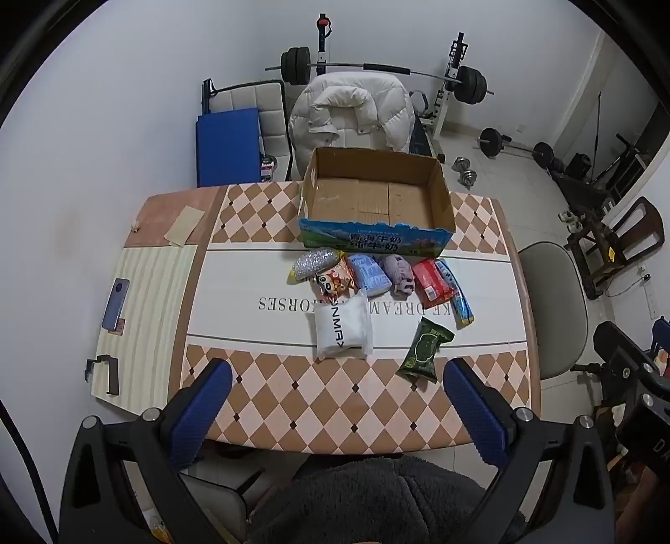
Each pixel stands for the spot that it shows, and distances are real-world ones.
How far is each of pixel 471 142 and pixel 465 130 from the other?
16.7 centimetres

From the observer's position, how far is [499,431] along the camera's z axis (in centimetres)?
6.1

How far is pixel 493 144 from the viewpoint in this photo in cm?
179.8

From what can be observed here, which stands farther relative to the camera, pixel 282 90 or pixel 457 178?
pixel 457 178

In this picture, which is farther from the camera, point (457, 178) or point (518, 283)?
point (457, 178)

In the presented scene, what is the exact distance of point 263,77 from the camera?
150.5 cm

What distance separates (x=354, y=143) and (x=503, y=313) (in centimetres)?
105.2

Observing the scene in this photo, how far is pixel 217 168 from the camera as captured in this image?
0.956 meters

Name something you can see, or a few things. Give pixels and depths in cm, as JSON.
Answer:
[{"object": "cardboard box", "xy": [443, 196], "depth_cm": 57.1}, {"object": "soft packets", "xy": [377, 278], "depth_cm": 52.6}]

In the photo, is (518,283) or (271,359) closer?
(271,359)

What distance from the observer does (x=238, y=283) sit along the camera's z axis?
0.541 metres

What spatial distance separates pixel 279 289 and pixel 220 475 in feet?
3.301

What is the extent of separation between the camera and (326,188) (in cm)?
65.7

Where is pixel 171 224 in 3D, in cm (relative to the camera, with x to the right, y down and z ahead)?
(-48.6, -17.4, 61.2)

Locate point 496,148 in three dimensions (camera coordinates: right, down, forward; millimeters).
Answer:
(1458, -1257, 1789)

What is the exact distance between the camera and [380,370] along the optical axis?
469mm

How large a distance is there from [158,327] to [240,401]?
0.889ft

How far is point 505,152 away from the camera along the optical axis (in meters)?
2.029
